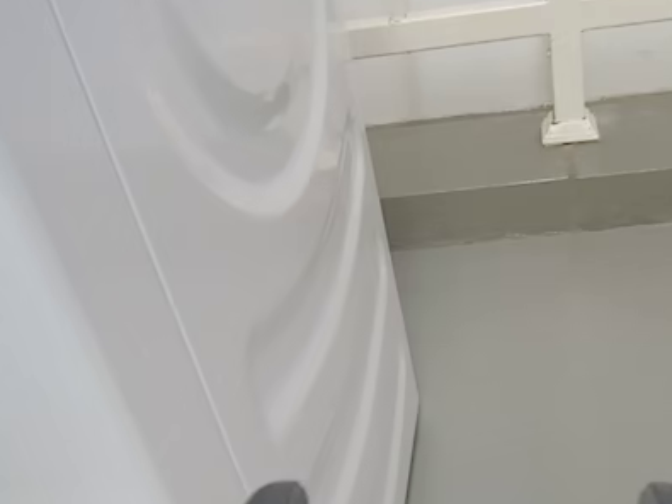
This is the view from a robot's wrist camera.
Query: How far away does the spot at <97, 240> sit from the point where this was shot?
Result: 28 cm
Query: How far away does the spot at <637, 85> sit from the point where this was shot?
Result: 130 cm
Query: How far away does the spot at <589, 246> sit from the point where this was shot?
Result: 109 cm
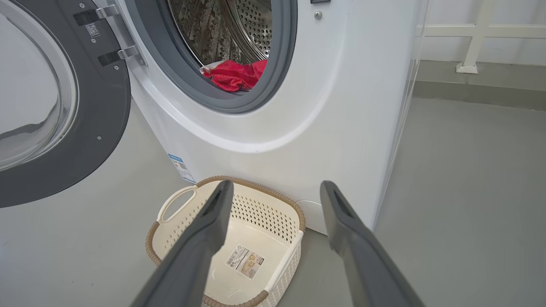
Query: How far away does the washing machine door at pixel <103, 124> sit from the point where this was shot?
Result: 46 cm
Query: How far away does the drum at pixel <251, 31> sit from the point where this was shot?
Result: 72 cm
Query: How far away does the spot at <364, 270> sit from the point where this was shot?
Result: 6 cm
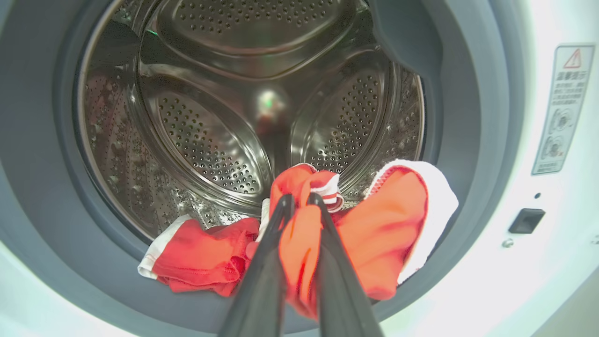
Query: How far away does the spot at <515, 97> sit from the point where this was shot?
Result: 13 cm
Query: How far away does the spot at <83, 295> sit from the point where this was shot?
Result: 20 cm
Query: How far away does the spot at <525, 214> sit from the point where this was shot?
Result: 16 cm
